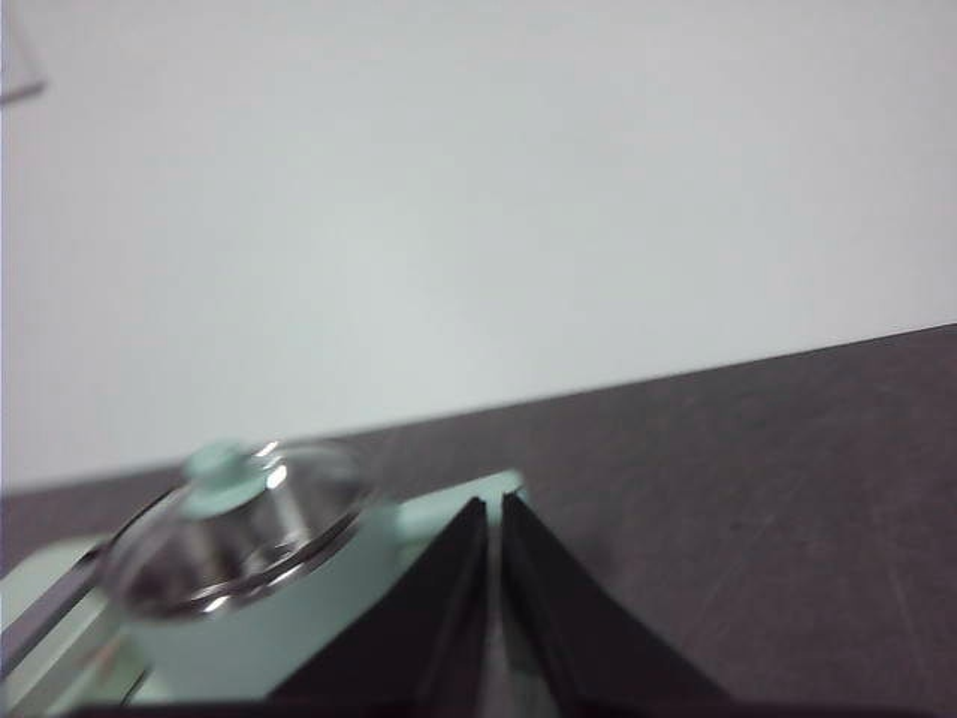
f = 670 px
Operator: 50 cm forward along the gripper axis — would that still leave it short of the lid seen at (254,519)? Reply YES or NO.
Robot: NO.
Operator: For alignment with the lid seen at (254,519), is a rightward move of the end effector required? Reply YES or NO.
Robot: NO.
